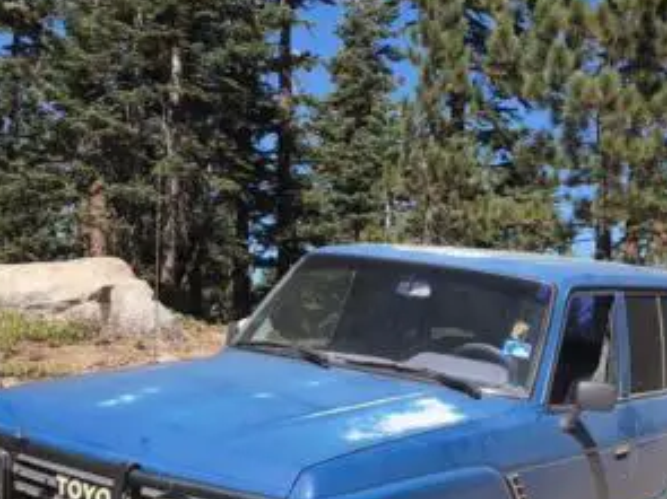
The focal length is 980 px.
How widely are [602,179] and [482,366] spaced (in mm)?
13177

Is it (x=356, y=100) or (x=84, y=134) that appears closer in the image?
(x=84, y=134)

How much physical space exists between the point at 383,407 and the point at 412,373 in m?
0.62

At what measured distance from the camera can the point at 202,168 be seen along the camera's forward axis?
102ft

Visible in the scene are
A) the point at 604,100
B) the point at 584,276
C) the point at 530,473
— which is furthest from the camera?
the point at 604,100

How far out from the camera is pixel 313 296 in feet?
17.7

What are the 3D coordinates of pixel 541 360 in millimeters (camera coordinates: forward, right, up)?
(4600, 991, -527)

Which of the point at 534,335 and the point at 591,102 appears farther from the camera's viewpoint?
the point at 591,102

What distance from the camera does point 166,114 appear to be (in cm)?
2981

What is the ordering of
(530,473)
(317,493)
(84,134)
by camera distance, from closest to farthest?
(317,493)
(530,473)
(84,134)

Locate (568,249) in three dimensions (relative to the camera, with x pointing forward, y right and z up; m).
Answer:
(18.23, 4.41, -0.01)

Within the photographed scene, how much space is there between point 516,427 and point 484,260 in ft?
3.99

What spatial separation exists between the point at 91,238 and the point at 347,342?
81.2 feet

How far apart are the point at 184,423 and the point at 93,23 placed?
27.3 metres

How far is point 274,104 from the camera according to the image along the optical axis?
35.8 m

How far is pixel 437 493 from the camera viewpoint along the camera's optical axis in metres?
3.69

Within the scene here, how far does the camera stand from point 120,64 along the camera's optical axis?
97.8 feet

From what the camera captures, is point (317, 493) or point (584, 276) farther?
point (584, 276)

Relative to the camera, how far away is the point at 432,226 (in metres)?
20.0

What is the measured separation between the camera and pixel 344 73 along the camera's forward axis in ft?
125

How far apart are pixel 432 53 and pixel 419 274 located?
14.9 m

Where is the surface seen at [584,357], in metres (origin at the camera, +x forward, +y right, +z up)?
(4.91, 1.28, -0.55)

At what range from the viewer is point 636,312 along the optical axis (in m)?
5.51
